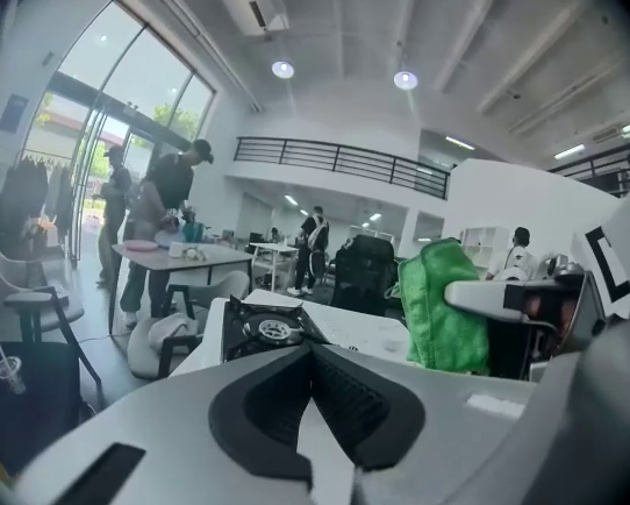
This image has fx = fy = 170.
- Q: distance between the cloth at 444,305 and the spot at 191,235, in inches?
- 151.0 in
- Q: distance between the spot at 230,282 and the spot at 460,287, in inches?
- 36.3 in
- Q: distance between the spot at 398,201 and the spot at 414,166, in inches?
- 43.2 in
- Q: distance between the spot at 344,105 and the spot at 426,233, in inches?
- 164.8 in
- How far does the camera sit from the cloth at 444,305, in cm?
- 15.6 cm
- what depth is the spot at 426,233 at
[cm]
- 424.0 cm
